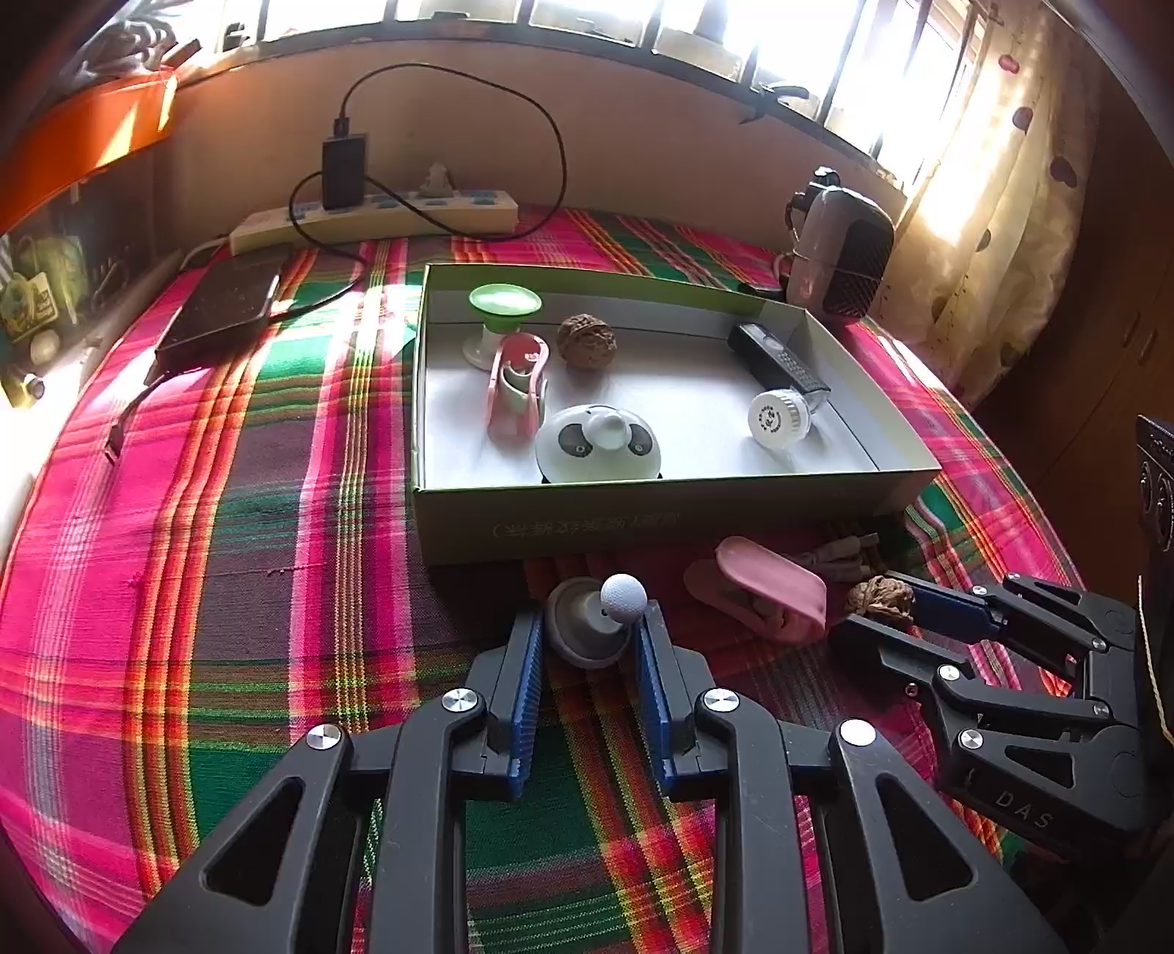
In a selfie-style mirrored version of this photo, is the dark phone on the right side?

yes

If a marble started at the white round cap at (780, 419) and rolled straight toward the left edge of the photo, would it cross the photo's centre line?

yes

Would it be a mistake to say the white ball is bigger than the walnut?

yes

In a top-to-bottom list of what's in the photo, would the white ball be placed ahead of the white round cap at (780, 419)?

no

If you crop this photo from the bottom edge upward, is the power strip the last of the two to be cut away, compared with the pink clip?

yes

Does the power strip lie within pixel columns 0 to width / 2?

yes

